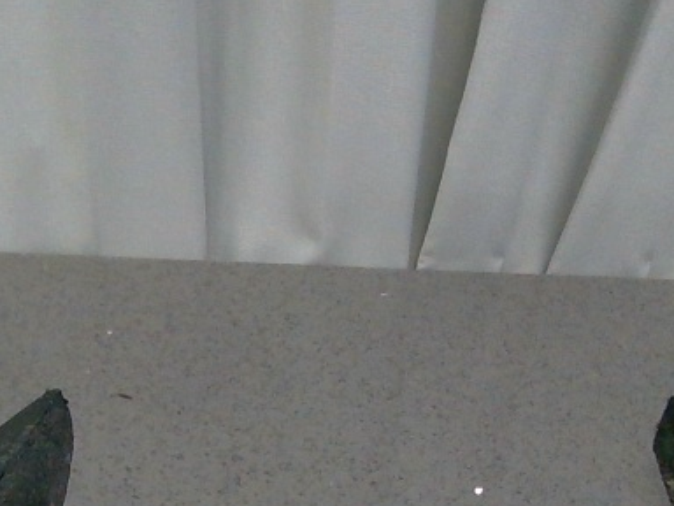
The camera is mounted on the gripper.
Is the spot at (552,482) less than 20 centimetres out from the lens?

no

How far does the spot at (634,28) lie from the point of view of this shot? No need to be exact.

58 centimetres

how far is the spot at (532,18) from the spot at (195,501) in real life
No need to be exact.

43 centimetres

